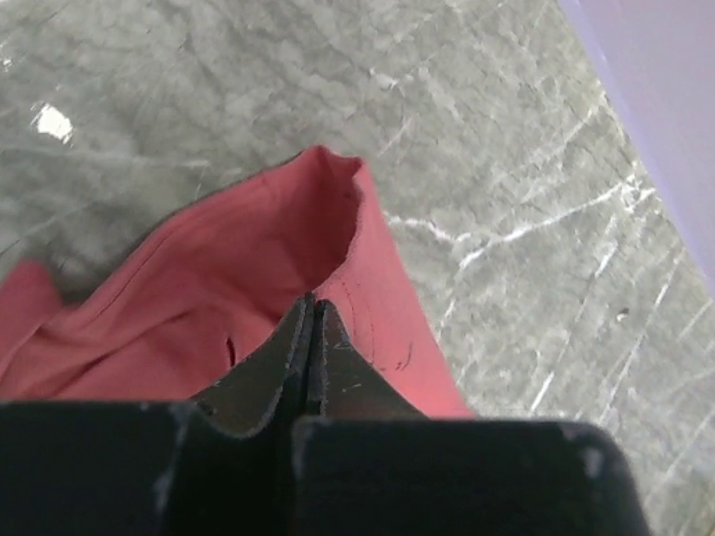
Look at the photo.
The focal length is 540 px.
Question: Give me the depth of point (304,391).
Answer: 0.087 metres

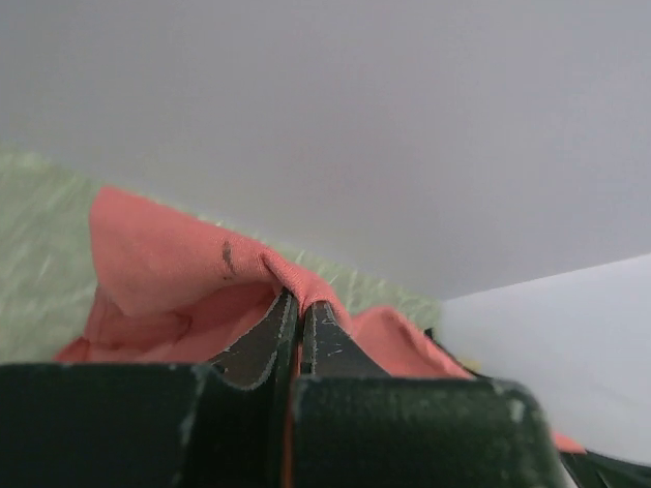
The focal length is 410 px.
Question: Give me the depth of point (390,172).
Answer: 0.561 metres

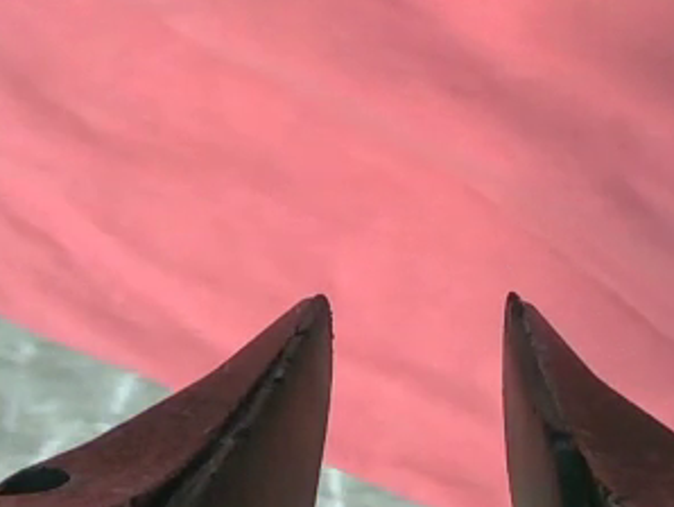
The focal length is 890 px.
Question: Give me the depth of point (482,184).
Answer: 0.246 metres

